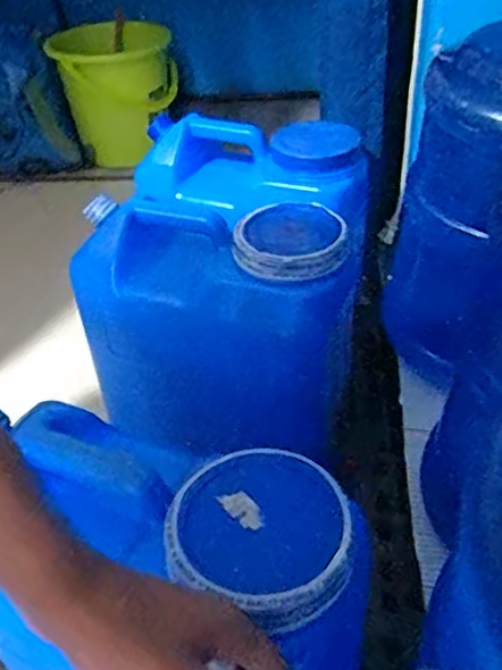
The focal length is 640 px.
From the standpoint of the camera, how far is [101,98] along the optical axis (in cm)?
156.9

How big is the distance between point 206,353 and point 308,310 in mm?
128

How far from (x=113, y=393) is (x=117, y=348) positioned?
0.194 feet

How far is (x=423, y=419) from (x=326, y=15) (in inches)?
31.04

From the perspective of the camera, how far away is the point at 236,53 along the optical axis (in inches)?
68.96

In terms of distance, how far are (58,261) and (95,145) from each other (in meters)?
0.367

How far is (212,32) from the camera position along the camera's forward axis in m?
1.783

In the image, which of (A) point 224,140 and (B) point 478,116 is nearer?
(B) point 478,116

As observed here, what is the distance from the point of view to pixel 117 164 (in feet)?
5.465

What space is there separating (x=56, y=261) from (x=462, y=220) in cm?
143.5

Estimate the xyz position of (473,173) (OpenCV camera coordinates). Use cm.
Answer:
(21.7, -15.8, 62.9)

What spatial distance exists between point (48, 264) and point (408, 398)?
4.476ft

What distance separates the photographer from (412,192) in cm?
71.0

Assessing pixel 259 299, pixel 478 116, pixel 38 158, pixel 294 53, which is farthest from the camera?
pixel 38 158

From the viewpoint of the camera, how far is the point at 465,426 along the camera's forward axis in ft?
2.285

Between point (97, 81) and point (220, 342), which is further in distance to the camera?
point (97, 81)

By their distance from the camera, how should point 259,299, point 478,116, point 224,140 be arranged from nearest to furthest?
point 478,116 < point 259,299 < point 224,140

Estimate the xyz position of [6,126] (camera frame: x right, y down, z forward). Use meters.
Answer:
(-0.629, -0.536, 1.655)

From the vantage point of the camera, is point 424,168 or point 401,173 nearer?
point 424,168

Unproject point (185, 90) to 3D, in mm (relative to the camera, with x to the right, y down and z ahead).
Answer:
(-209, -783, 2061)

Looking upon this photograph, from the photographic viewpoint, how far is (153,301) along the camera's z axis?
723 millimetres

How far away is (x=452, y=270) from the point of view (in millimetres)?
704

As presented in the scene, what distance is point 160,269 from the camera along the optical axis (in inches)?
28.51
